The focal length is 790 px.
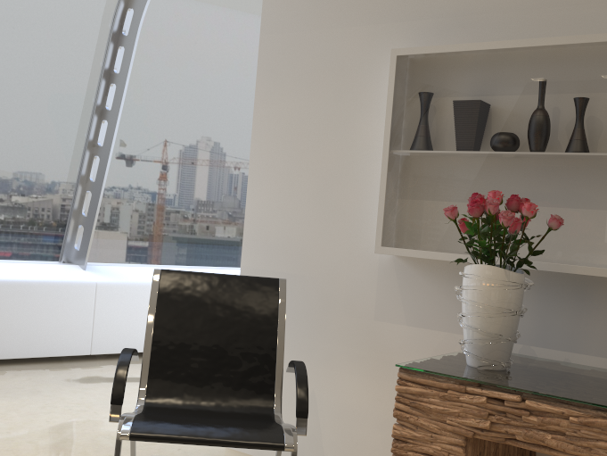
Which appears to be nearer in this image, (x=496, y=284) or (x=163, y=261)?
(x=496, y=284)

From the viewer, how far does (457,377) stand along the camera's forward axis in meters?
2.69

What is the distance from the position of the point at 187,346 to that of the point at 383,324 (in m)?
0.92

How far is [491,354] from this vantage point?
9.42 ft

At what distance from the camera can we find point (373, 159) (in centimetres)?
379

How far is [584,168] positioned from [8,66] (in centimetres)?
424

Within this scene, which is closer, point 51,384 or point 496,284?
point 496,284

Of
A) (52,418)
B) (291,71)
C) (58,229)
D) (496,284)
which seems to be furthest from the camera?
(58,229)

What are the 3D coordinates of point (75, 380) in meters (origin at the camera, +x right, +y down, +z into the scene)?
(-1.59, 1.06, 5.45)

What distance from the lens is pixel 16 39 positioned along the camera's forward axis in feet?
18.5

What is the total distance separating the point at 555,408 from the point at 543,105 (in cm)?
125

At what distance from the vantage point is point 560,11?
131 inches

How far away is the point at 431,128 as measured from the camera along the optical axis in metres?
3.45

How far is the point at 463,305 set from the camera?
116 inches

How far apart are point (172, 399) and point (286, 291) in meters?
0.91

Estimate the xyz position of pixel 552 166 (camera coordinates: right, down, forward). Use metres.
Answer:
(0.97, -0.24, 3.15)

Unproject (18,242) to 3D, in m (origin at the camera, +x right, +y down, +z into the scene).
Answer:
(-2.27, 0.11, 6.19)

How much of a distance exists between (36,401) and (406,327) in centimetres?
247

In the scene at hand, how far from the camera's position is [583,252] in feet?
10.1

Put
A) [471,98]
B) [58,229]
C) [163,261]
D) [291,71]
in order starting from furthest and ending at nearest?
[163,261] > [58,229] > [291,71] > [471,98]

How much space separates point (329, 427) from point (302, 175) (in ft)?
4.11

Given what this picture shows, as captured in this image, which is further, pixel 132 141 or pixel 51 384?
pixel 132 141

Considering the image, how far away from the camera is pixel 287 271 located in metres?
4.04
